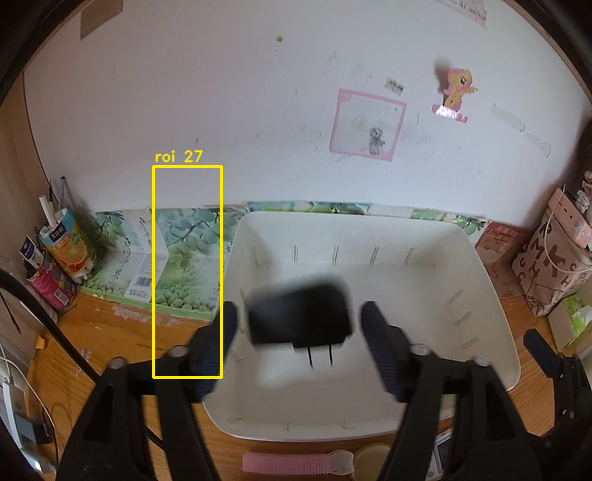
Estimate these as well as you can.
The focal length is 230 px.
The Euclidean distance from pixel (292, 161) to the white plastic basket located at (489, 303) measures 0.292 m.
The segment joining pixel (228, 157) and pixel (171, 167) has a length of 0.079 m.
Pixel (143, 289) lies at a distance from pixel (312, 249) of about 0.270 m.
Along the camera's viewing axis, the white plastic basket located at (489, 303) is 0.198 m out.
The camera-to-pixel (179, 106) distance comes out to 0.184 m.
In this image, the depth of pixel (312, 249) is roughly 0.317 m.
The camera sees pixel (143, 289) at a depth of 0.294 m.
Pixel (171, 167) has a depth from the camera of 0.236 m.
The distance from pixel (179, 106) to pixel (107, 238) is 0.306 m.
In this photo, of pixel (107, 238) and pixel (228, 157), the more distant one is pixel (107, 238).
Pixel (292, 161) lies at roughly 0.235 m from the camera.
